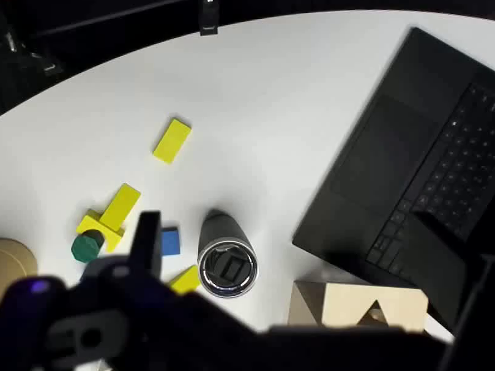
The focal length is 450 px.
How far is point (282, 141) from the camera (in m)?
0.653
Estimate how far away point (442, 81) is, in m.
0.646
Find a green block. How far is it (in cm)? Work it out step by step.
Pixel: (86, 247)
Opposite edges: (80, 262), (94, 229)
Span in the image = √((94 - 80)² + (262 - 229)²) = 36 px
Physical span ≈ 4.9 cm
Distance = focal length × physical span / span in the image = 450 × 4.9 / 36 = 61.2 cm
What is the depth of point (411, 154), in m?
0.665
